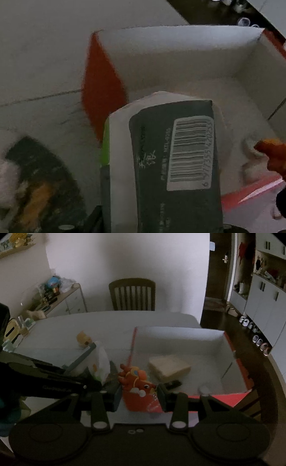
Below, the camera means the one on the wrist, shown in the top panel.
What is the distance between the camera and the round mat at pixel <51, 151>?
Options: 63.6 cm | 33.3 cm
33.3 cm
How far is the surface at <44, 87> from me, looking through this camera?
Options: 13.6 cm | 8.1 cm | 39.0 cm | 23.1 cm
39.0 cm
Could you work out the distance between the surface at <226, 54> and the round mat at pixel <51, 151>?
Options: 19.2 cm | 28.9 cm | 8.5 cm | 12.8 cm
28.9 cm
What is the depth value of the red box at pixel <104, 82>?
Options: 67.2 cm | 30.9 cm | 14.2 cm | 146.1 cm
30.9 cm
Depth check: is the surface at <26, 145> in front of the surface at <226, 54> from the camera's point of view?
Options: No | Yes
Yes
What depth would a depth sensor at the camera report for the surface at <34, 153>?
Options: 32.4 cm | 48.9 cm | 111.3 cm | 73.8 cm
32.4 cm
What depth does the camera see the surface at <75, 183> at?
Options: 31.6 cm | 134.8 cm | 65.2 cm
31.6 cm
